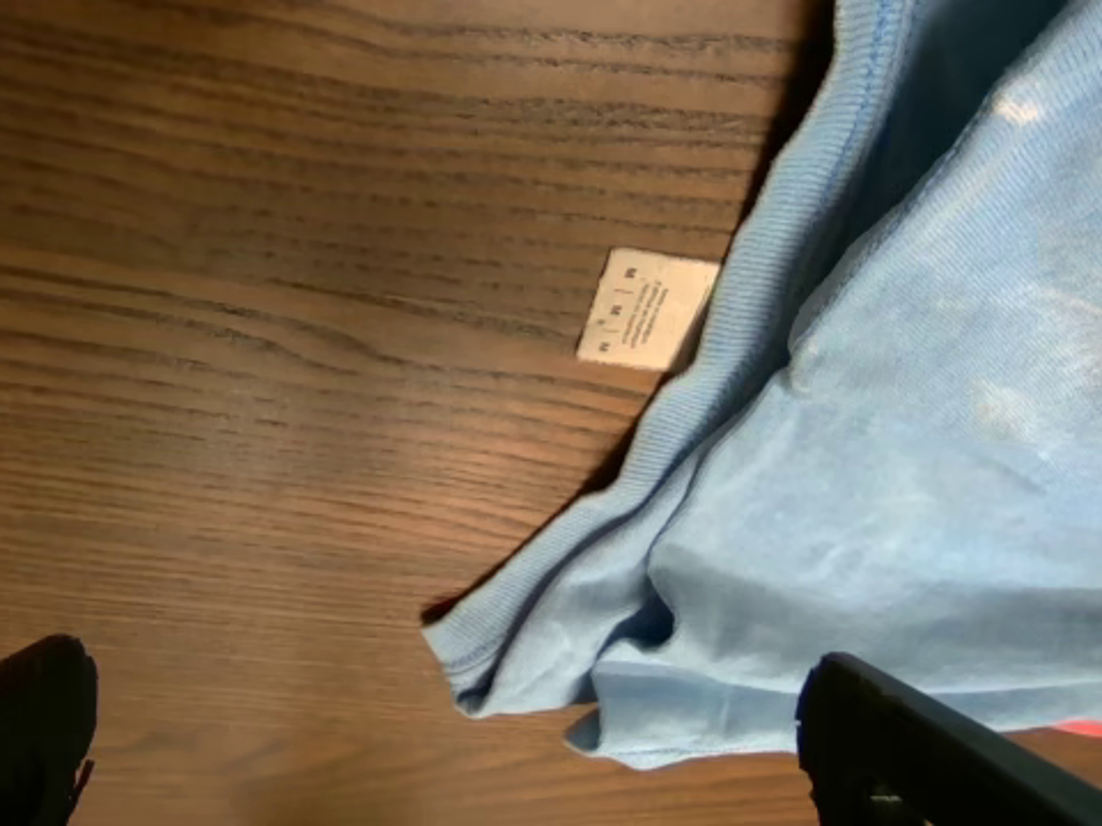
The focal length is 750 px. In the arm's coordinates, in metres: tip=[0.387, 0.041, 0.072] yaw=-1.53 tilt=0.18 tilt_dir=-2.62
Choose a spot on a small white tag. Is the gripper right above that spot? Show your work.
Small white tag: pixel (657, 285)
Going straight down, the gripper lands at: (419, 355)
Error right in the image: about 0.050 m
Error up in the image: about 0.015 m
Image right, in the arm's axes = (cos(yaw), sin(yaw)) = (cos(-1.53), sin(-1.53)) = (0.041, -0.999)
Image up, in the arm's axes = (-sin(yaw), cos(yaw)) = (0.999, 0.041)
Move = error right * image right + error up * image up = 0.050 * (0.041, -0.999) + 0.015 * (0.999, 0.041) = (0.017, -0.049) m
New position = tip + move = (0.387, 0.041) + (0.017, -0.049) = (0.404, -0.008) m
Distance to move = sqrt(0.017^2 + (-0.049)^2) = 0.052 m
Lined up (within 0.02 m)? 0.052 >= 0.02, so no
